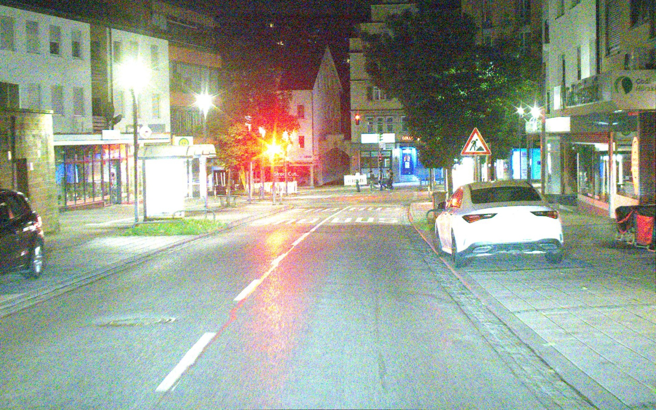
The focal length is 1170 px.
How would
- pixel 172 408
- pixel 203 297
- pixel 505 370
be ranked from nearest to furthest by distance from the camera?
1. pixel 172 408
2. pixel 505 370
3. pixel 203 297

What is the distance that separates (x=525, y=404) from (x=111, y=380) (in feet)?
10.4

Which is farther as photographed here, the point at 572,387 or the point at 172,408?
the point at 572,387

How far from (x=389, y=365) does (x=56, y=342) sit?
3.59 meters

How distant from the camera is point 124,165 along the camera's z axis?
58.7 meters

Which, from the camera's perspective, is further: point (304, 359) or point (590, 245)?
point (590, 245)

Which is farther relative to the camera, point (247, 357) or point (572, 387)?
point (247, 357)

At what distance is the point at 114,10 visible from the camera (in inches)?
2856

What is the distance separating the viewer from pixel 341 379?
9194mm

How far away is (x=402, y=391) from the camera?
8794mm

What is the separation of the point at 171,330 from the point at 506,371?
378cm

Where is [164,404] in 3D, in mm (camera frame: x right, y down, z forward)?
(-1123, 1403, 8139)

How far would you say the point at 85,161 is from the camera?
52.2 m

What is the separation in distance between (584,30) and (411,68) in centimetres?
1092

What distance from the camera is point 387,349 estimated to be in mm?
10909

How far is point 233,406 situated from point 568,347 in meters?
4.12

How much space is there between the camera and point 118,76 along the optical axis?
64.3 meters

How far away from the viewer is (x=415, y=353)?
1071cm

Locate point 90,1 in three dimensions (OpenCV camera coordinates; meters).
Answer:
(-14.07, -11.85, 69.92)

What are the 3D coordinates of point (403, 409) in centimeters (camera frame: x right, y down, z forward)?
(54, 144, 814)

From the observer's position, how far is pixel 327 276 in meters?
18.8

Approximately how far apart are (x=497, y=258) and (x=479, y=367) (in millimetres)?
9049

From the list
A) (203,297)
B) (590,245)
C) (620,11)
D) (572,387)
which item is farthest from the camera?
(620,11)
